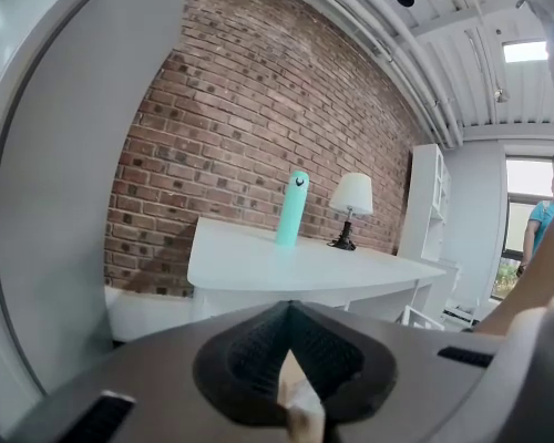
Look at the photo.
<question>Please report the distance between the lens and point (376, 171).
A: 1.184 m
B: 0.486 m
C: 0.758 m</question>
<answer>A: 1.184 m</answer>
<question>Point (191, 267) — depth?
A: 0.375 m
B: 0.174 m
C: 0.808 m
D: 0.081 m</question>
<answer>B: 0.174 m</answer>
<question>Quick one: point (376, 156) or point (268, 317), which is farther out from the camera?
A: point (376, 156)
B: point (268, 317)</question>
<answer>A: point (376, 156)</answer>
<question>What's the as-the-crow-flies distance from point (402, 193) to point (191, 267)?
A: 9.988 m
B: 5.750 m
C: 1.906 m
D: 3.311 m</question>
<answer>C: 1.906 m</answer>
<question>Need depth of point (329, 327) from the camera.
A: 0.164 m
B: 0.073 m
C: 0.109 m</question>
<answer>B: 0.073 m</answer>
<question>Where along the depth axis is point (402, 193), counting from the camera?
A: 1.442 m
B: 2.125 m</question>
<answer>A: 1.442 m</answer>
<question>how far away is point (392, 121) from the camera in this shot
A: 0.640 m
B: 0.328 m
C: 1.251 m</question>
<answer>C: 1.251 m</answer>
